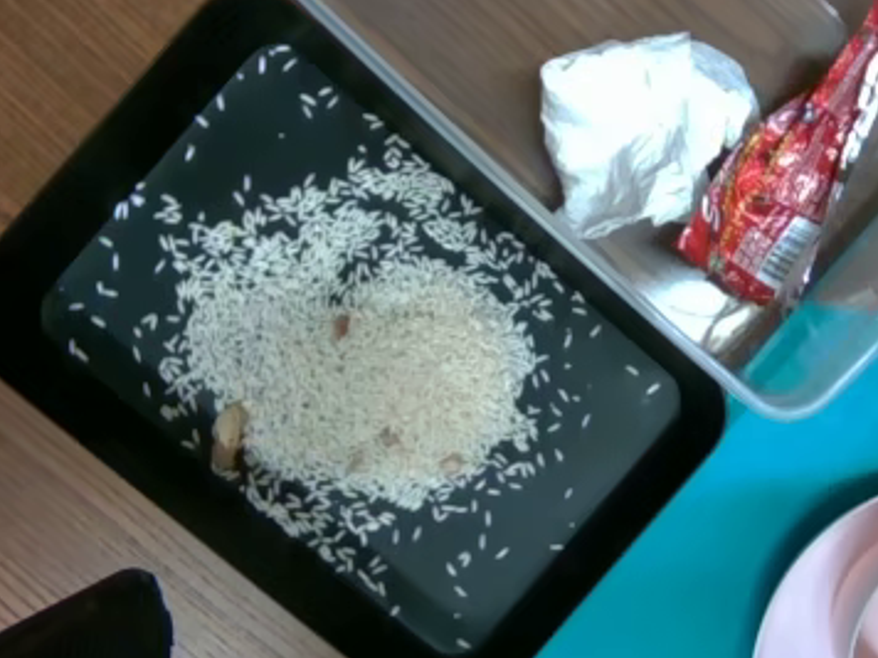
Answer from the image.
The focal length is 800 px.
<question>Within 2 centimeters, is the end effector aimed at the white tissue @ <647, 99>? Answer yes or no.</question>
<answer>No</answer>
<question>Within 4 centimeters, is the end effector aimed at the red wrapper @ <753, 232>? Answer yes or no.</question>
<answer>No</answer>
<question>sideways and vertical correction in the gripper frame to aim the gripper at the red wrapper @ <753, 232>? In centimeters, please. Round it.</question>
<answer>Go 8 centimeters to the right and 4 centimeters down.</answer>
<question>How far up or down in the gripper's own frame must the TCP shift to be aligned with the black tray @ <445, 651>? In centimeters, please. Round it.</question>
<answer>The gripper's vertical error to the black tray @ <445, 651>, expressed in its own frame, is 22 centimeters down.</answer>
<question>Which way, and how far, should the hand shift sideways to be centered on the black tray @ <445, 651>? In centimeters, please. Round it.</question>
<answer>Maybe 5 centimeters to the left.</answer>
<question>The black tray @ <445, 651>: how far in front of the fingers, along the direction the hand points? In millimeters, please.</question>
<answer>Approximately 193 millimeters.</answer>
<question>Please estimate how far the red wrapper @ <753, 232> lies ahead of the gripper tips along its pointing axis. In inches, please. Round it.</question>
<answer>Something like 10 inches.</answer>
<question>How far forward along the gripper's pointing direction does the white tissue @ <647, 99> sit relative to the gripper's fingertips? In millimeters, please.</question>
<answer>247 millimeters more.</answer>
